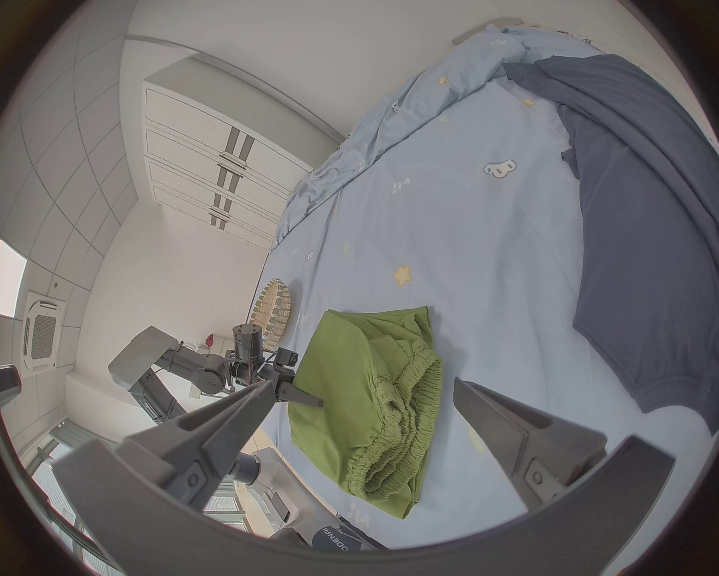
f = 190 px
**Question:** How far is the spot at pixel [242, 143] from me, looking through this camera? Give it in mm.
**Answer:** 1028

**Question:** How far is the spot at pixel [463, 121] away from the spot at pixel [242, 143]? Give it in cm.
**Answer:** 141.3

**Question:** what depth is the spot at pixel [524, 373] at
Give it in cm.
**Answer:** 14.4

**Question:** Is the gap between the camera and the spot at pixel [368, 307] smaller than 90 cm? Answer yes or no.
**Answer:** Yes.

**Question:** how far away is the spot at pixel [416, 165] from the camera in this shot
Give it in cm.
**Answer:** 39.4

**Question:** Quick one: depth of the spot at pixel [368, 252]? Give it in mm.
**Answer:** 414

